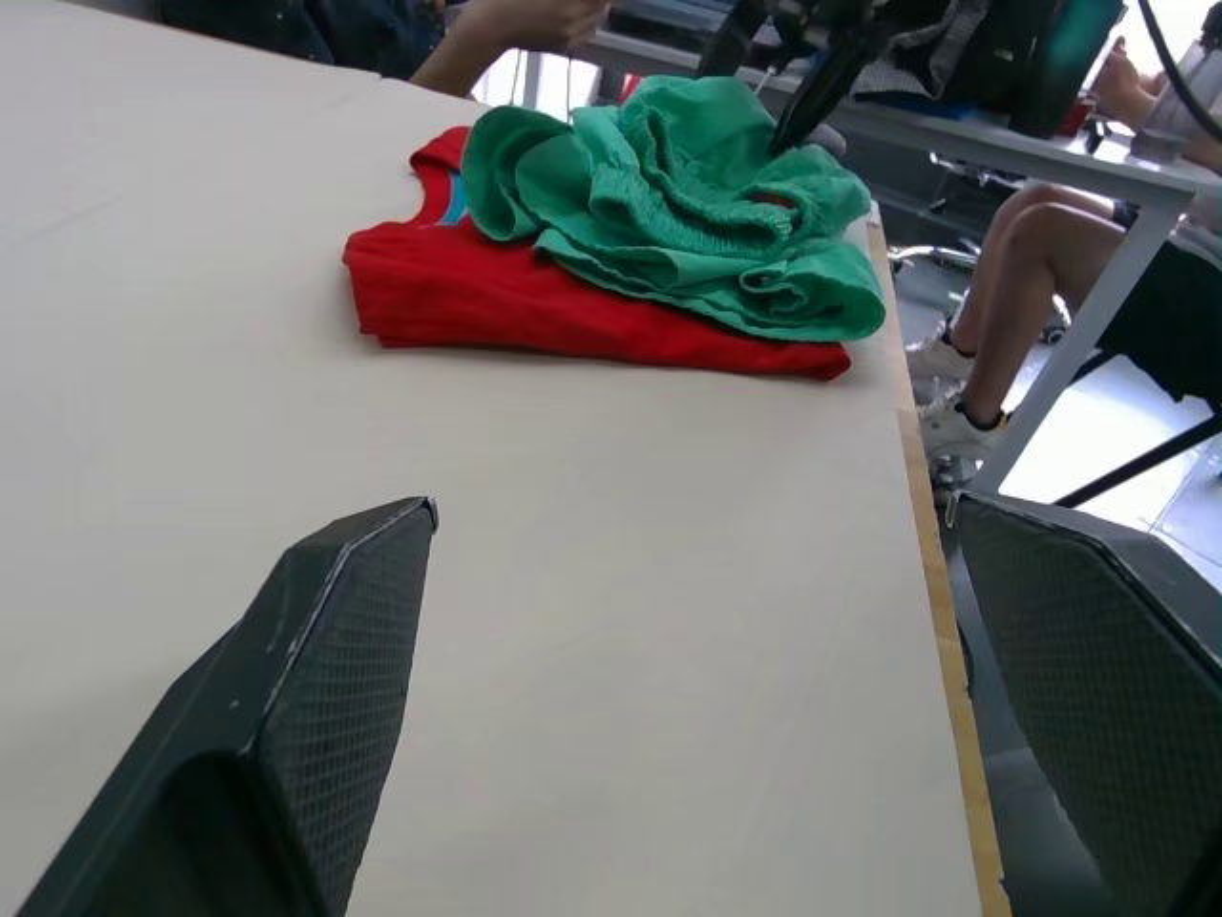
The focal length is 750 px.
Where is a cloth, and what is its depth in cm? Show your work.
Pixel: (659, 199)
Edge pixels: (479, 122), (842, 239)
Apparent size = √((842 - 479)² + (239 - 122)²) = 381 px
Real size ≈ 20.2 cm
Depth = focal length · real size / apparent size = 750 · 20.2 / 381 = 39.8 cm
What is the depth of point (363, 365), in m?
0.289
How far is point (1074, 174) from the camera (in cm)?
84.0
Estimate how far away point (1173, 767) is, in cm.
6.3
